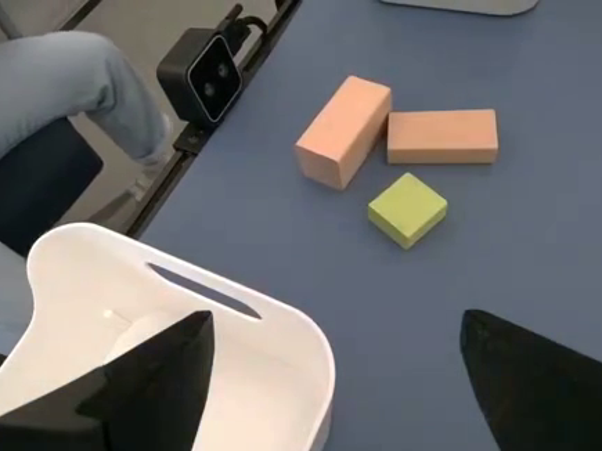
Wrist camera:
(1) Which object is closer to the gripper's fingertips in 3D space, the orange blocks or the yellow-green cube at (407, 209)?
Solution: The yellow-green cube.
(2) Is the white bin at (249, 371) within a 7 centimeters straight-line reach from the fingertips of the gripper? True or false?
Solution: False.
